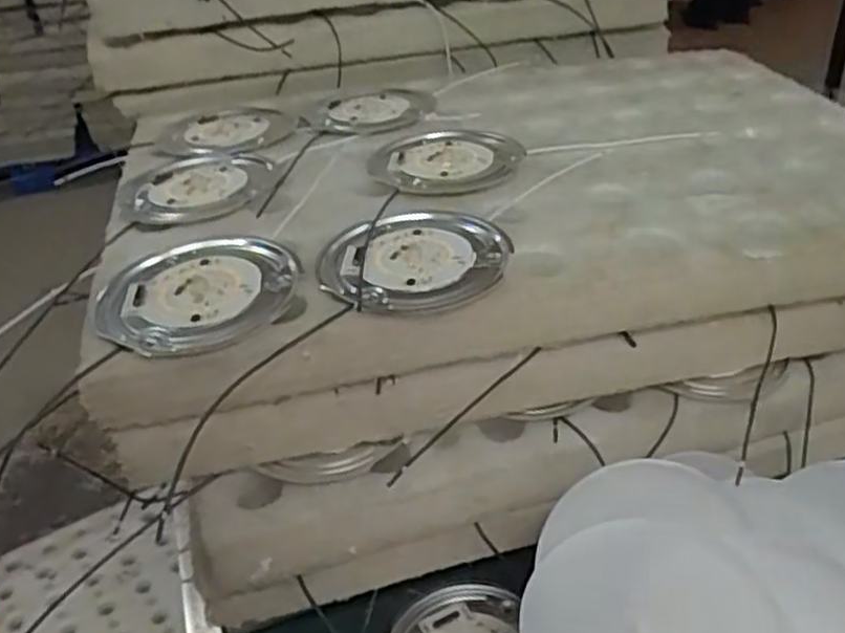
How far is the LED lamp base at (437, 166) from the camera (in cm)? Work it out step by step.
Opposite edges: (367, 161), (520, 161)
True size: about 10.4 cm
Size in the image = 520 - 367 = 153 px
Focal length: about 780 px
Distance from the camera = focal length * true size / size in the image = 780 * 10.4 / 153 = 53.0 cm
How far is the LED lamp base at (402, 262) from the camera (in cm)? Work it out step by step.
Opposite edges: (316, 266), (513, 251)
True size: about 10.8 cm
Size in the image = sqrt((513 - 316)^2 + (266 - 251)^2) = 198 px
Distance from the camera = focal length * true size / size in the image = 780 * 10.8 / 198 = 42.5 cm
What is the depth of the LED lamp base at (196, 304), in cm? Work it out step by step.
Opposite edges: (92, 328), (300, 267)
True size: about 11.5 cm
Size in the image = sqrt((300 - 92)^2 + (328 - 267)^2) = 217 px
Distance from the camera = focal length * true size / size in the image = 780 * 11.5 / 217 = 41.3 cm
